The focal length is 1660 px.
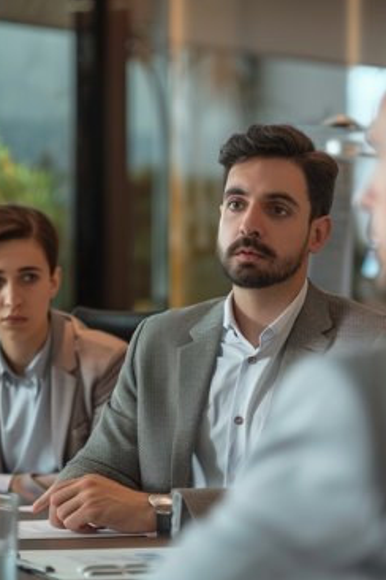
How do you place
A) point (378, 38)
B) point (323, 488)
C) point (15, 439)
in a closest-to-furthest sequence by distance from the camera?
1. point (323, 488)
2. point (15, 439)
3. point (378, 38)

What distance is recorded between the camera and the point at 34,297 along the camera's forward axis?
429 centimetres

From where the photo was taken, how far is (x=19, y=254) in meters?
4.32

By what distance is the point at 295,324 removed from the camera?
3.54 meters

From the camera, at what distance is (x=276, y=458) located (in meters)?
1.38

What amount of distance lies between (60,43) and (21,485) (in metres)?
4.51

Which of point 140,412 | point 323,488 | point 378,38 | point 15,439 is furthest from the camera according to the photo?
point 378,38

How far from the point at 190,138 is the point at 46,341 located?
351 cm

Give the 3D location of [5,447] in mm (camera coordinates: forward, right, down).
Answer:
(4282, -482, 405)

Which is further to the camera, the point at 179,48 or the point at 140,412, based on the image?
the point at 179,48

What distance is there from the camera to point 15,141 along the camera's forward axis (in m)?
8.11

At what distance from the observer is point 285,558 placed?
1.34m

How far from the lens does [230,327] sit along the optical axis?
3.54 m

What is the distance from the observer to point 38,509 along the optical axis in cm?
304

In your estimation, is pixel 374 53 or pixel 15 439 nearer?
pixel 15 439

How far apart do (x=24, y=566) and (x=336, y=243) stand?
97.6 inches

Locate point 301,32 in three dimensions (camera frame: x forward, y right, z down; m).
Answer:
(7.20, 0.47, -1.11)

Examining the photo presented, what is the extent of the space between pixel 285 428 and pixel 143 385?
212 centimetres

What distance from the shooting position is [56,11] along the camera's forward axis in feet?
26.3

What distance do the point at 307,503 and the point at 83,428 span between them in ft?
9.31

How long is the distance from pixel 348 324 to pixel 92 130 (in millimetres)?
4668

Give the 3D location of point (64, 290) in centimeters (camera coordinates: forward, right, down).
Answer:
(799, -62, 0)
